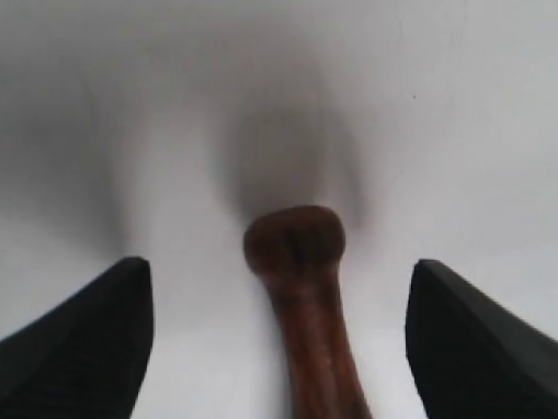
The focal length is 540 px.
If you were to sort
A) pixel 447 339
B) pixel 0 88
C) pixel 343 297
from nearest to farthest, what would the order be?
pixel 447 339 < pixel 0 88 < pixel 343 297

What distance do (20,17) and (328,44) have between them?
7.9 cm

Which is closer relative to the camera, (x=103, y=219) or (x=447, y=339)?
(x=447, y=339)

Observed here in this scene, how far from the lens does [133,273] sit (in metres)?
0.106

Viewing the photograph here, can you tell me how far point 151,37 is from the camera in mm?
138

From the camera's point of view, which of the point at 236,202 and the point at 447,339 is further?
the point at 236,202

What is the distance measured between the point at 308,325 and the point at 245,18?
3.17 inches

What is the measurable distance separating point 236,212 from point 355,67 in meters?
0.052

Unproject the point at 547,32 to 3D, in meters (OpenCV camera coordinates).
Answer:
(0.076, -0.050, 0.153)

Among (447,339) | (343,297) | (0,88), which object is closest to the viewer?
(447,339)

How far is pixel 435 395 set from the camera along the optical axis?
0.106 m

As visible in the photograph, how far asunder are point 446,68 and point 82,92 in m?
0.099

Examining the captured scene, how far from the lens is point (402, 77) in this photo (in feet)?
0.488

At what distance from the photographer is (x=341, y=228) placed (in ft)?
0.442

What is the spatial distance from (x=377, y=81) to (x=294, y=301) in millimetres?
64

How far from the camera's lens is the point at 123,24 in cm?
13.6

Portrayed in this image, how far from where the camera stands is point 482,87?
0.152 m

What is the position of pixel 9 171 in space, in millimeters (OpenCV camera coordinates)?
(-69, -10, 138)

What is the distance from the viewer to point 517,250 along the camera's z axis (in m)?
0.161

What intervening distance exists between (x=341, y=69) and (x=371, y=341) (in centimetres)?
7.8

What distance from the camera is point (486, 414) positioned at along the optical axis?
0.277 ft

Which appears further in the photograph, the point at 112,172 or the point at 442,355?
the point at 112,172

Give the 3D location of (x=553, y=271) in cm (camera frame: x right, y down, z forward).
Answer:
(8.1, 1.8, 16.4)
